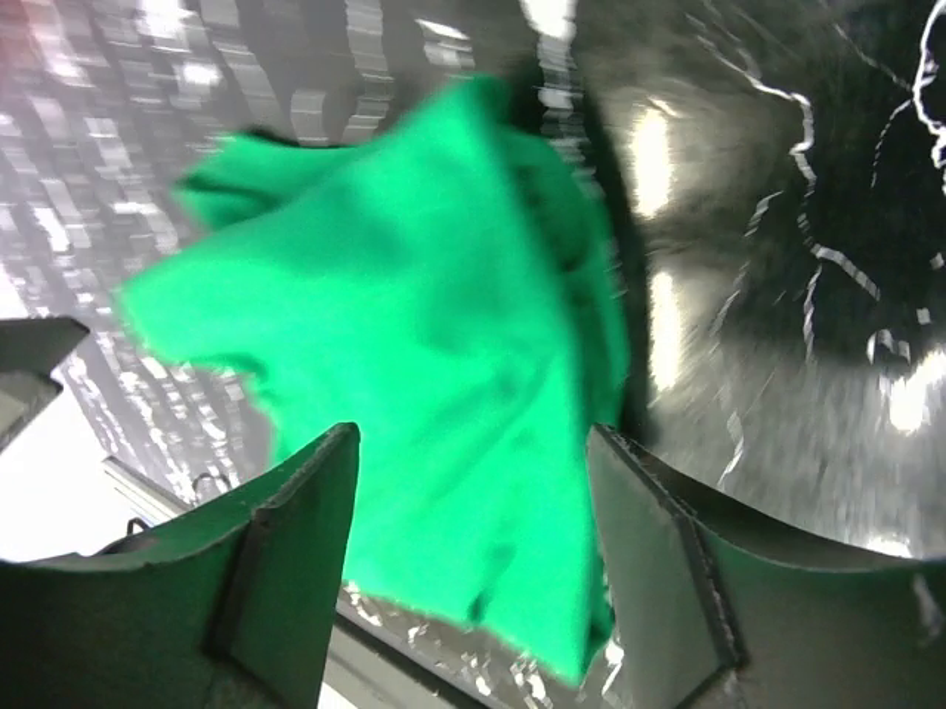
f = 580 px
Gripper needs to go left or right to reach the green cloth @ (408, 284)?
left
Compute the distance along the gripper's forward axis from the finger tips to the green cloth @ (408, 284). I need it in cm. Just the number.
4.5
